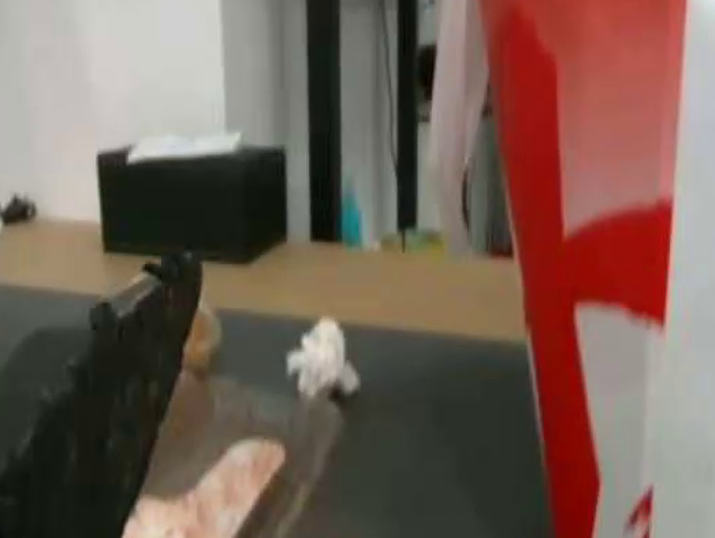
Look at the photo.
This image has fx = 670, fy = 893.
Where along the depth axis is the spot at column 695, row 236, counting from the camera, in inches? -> 7.5 inches
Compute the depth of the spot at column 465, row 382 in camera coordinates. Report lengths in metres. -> 0.537 metres
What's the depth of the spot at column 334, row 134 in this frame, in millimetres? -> 1066 millimetres
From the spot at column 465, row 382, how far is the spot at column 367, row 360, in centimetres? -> 8.7 centimetres
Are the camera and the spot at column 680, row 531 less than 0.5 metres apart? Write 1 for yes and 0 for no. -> 1
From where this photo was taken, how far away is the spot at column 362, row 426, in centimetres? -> 48.2 centimetres
